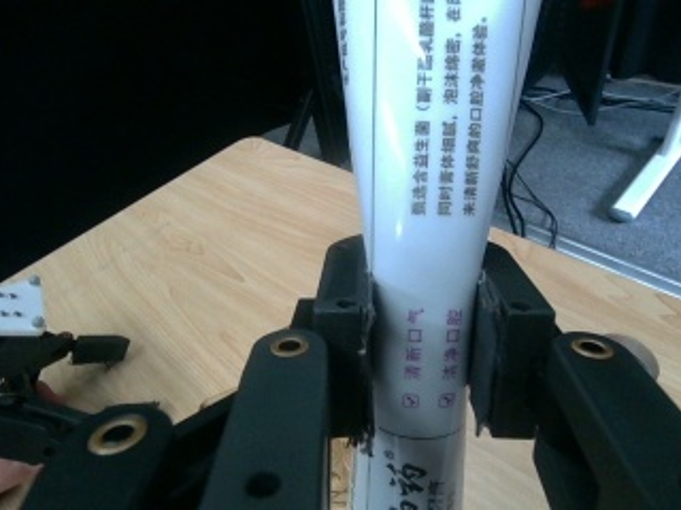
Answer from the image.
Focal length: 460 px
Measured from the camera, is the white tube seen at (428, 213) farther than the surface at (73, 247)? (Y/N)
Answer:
N.
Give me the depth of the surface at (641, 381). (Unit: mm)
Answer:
60 millimetres.
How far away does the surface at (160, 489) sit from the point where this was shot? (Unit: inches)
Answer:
2.2 inches.
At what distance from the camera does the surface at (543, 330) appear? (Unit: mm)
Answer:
73 millimetres.
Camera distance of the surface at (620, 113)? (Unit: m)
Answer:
1.666 metres.
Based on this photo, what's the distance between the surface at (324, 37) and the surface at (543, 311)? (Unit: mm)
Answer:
1507 millimetres.
